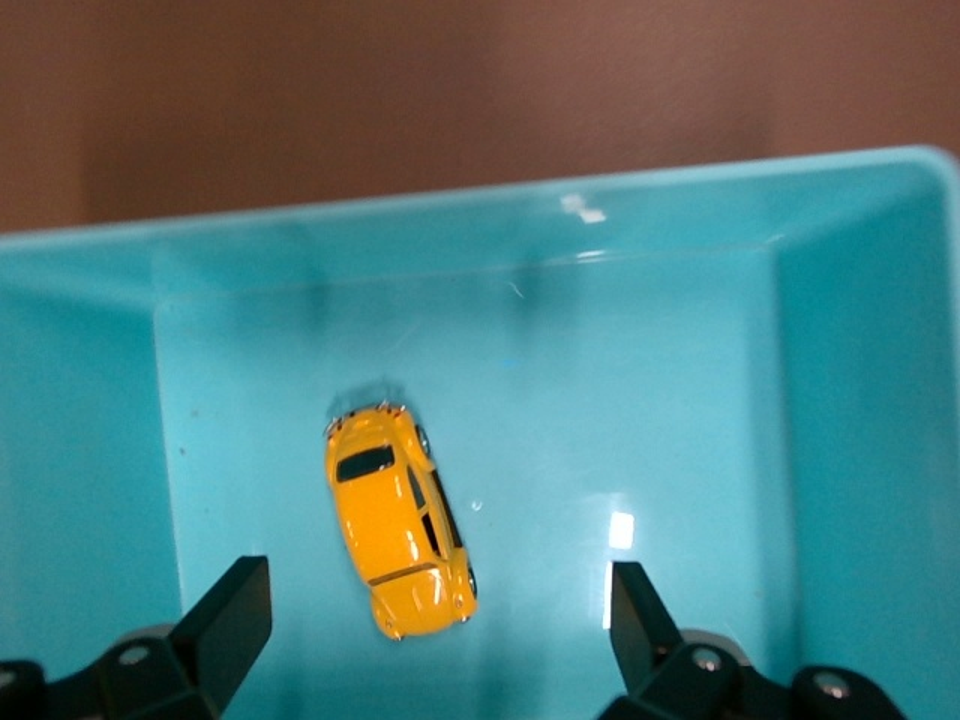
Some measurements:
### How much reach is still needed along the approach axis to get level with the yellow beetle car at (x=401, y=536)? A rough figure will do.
0.08 m

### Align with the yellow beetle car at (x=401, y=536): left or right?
left

